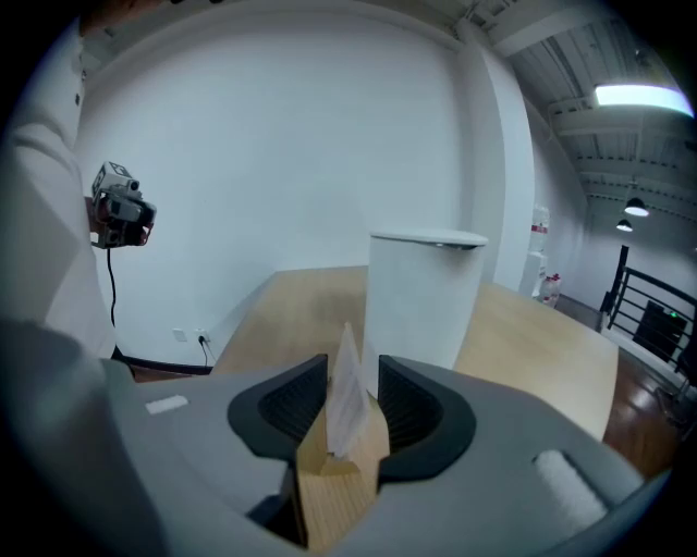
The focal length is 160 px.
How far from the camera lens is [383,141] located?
2.311ft

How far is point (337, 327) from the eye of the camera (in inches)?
14.94

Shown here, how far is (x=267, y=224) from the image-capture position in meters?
0.738

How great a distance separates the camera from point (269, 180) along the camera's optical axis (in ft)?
2.209

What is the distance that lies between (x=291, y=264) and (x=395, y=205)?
25.06 inches

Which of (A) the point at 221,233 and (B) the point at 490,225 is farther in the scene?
(B) the point at 490,225

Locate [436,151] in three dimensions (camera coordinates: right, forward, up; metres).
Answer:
(0.505, 0.760, 0.728)

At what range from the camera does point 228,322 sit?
84.9 centimetres

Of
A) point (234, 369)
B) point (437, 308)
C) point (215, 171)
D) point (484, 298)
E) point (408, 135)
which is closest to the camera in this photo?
point (437, 308)

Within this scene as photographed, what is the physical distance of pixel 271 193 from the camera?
69.5 centimetres

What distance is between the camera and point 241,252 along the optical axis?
2.466 feet

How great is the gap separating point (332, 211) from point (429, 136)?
73.3cm

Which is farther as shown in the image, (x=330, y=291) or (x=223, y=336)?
(x=223, y=336)

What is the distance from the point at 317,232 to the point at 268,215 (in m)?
0.254

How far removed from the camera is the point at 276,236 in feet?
2.506

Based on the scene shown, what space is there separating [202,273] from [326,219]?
754 millimetres

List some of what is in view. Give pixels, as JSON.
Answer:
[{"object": "card", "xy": [349, 397]}]

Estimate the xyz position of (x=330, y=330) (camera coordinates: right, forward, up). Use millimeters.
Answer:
(-44, 370, -125)
